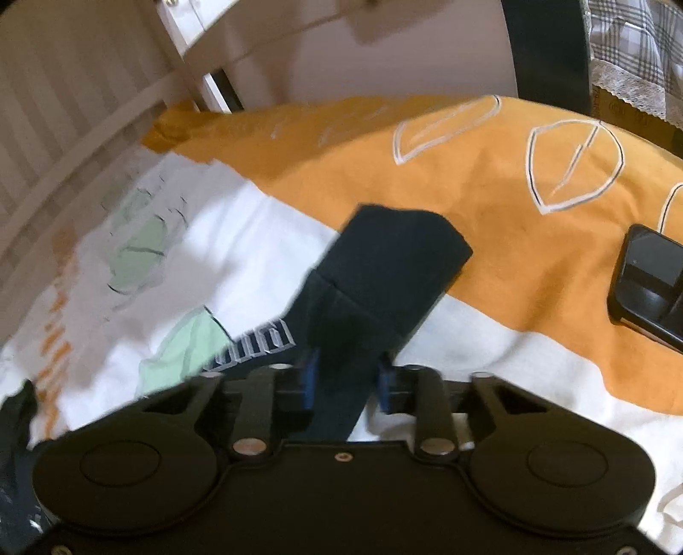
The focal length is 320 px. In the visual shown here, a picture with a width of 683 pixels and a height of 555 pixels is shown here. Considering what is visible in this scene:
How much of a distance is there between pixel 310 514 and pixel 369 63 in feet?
1.332

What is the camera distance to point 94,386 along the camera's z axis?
213 mm

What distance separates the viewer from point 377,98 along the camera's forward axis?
31.1cm

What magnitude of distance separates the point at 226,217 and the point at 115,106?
857 millimetres

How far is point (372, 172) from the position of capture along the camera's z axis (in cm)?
21.8

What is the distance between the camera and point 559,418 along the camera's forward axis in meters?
0.057

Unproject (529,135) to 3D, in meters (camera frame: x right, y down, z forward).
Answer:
(0.126, -0.099, 0.173)

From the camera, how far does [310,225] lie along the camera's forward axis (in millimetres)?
224

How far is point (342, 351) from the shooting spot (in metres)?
0.141

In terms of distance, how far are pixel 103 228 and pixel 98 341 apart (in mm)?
395

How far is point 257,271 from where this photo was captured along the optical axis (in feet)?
0.735

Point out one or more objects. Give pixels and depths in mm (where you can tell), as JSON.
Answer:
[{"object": "sleeve", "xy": [384, 273]}, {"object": "bedsheet", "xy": [491, 179], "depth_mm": 170}, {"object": "phone", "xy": [649, 286]}]

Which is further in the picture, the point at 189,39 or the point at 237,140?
the point at 189,39

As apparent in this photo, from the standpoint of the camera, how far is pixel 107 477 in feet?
0.123

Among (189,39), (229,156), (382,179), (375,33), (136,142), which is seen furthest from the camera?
(136,142)

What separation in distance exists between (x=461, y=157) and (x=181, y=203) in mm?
317

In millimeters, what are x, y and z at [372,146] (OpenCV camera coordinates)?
(21, -104, 231)

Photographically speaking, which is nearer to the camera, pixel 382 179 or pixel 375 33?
pixel 382 179
